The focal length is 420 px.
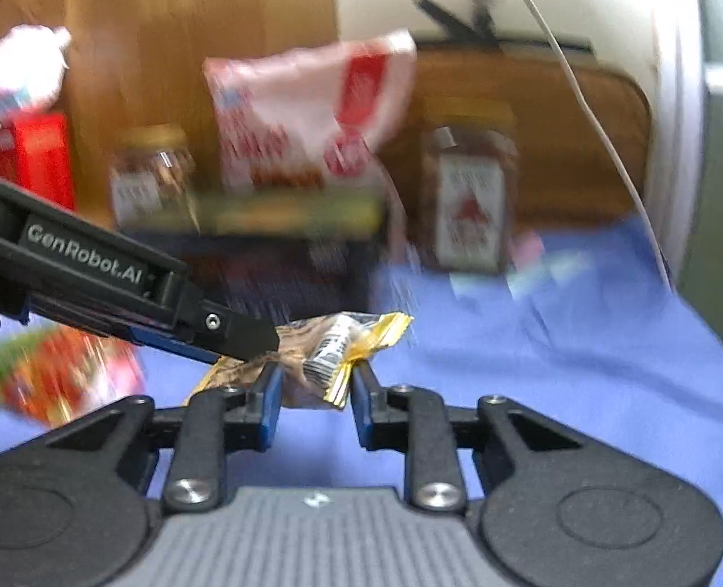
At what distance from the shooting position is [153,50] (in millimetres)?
406

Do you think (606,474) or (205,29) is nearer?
(606,474)

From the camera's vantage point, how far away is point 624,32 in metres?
0.34

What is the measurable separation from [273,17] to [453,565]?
1.598 ft

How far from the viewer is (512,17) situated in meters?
0.35

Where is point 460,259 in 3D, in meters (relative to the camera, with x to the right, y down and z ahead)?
(0.086, -0.029, 0.359)

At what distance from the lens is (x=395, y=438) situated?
9.6 centimetres

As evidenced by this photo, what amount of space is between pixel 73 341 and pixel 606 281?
17.57 inches

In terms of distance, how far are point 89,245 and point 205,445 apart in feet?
0.22

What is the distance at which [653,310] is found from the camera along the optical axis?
1.009 ft

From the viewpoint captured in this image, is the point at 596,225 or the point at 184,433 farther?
the point at 596,225

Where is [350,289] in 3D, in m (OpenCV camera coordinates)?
(-0.007, -0.002, 0.273)

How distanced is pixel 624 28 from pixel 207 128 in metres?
0.51

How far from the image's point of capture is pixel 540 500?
56mm

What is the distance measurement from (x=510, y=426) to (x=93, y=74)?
0.61 m

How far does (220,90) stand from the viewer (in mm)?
380

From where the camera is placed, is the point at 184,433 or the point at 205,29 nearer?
the point at 184,433

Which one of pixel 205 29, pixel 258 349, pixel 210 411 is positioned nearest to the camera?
pixel 210 411

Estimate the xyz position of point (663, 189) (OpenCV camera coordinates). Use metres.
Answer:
(0.356, -0.114, 0.386)

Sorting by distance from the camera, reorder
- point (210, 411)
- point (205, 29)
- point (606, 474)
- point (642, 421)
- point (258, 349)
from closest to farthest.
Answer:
1. point (606, 474)
2. point (210, 411)
3. point (258, 349)
4. point (642, 421)
5. point (205, 29)

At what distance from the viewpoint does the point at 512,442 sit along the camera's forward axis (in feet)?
0.24

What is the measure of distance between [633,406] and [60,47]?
73.6cm

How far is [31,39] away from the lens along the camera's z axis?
348 millimetres
